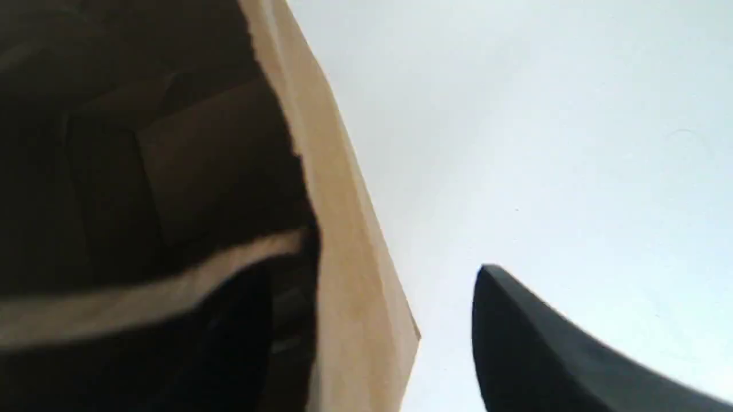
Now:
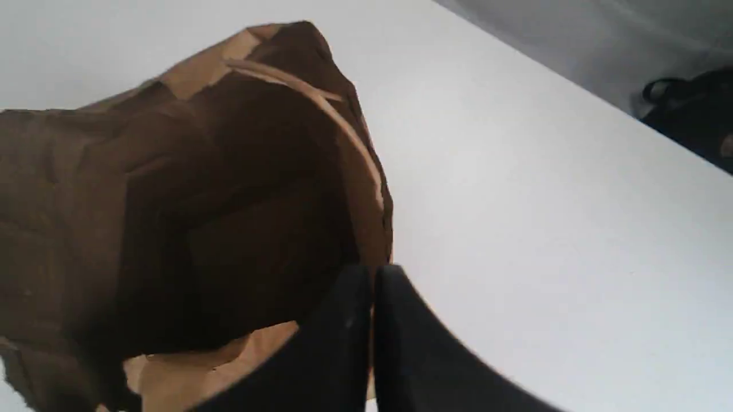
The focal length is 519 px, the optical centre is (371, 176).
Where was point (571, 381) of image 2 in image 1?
[684, 338]
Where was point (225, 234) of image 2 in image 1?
[185, 138]
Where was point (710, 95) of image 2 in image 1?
out of view
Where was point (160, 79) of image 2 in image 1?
out of view
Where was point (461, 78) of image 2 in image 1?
out of view
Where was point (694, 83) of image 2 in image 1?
out of view
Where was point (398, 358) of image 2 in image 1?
on the gripper
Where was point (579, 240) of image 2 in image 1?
[716, 126]
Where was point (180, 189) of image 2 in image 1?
[80, 90]
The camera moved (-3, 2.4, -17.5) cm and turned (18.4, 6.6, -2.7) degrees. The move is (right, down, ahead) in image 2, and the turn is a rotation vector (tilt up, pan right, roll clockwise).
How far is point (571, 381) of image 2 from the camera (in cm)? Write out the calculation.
In image 1: (684, 338)
Lens distortion: small
With the camera's turn undone = (684, 338) rotated by (-18.4, -6.6, 2.7) degrees = (640, 546)
Shift in y = 546 - 381 = 165 px
Pixels from centre = 546 - 176 = 370 px
Depth = (focal length × move down - pixels from centre × move ahead) / shift = (519 × 2.4 - 370 × (-17.5)) / 165 = (1245.6 - (-6475)) / 165 = 7720.6 / 165 = 46.8 cm
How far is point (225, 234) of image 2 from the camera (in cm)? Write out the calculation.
In image 1: (185, 138)
Lens distortion: small
With the camera's turn undone = (185, 138) rotated by (-18.4, -6.6, 2.7) degrees = (106, 299)
Shift in x = 106 - 225 = -119 px
Pixels from centre = 106 - 371 = -265 px
Depth = (focal length × move right - pixels from centre × move ahead) / shift = (519 × (-3) - (-265) × (-17.5)) / (-119) = (-1557 - 4637.5) / (-119) = -6194.5 / (-119) = 52.1 cm
